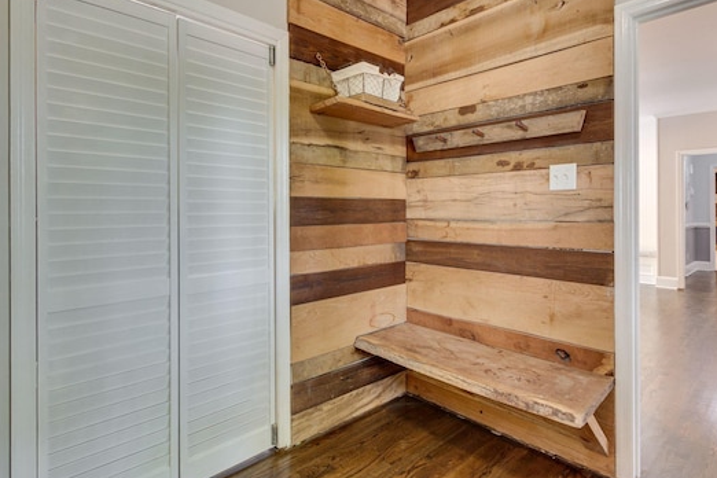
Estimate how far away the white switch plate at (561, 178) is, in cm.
186.7
